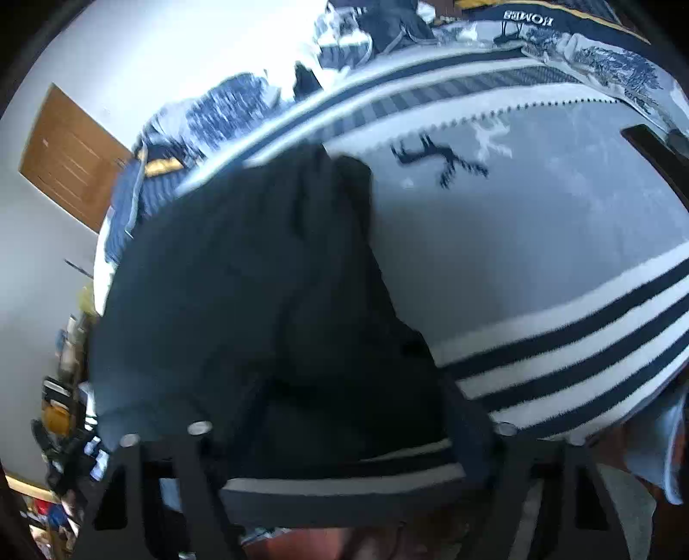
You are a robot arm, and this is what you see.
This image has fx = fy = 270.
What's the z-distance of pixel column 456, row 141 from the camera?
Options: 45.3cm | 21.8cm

21.8cm

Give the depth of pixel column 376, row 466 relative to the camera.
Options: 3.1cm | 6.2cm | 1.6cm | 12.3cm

12.3cm

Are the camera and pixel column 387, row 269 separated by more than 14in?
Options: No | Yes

No

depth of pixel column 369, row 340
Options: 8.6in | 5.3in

5.3in

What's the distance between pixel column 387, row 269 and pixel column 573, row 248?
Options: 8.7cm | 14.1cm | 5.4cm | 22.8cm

14.1cm

